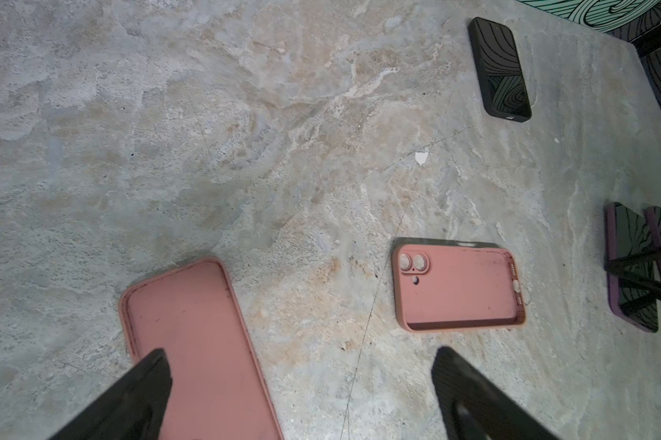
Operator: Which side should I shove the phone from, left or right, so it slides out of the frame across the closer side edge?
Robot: Left
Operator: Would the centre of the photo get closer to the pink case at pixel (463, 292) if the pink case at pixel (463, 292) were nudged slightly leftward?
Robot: Yes
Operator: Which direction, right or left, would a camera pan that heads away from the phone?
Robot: Left
